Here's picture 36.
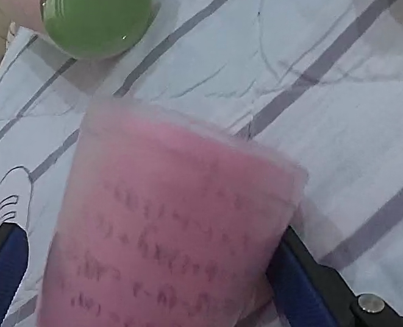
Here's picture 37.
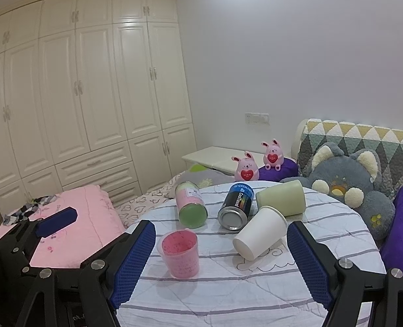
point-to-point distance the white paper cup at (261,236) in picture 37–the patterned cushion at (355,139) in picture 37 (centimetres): 92.0
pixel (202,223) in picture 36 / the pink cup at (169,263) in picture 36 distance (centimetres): 1.2
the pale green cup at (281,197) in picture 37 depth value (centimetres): 40.9
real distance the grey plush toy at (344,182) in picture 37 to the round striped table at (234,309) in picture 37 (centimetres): 81.5
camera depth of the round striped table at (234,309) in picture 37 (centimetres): 23.3
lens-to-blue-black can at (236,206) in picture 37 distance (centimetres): 40.8
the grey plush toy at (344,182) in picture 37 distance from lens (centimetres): 75.5
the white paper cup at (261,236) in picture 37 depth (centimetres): 31.9
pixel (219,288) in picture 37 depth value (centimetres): 27.8
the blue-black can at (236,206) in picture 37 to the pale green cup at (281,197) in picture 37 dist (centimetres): 10.0
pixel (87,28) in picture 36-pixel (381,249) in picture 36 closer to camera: pixel (381,249) in picture 36
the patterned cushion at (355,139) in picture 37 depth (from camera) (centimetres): 84.2
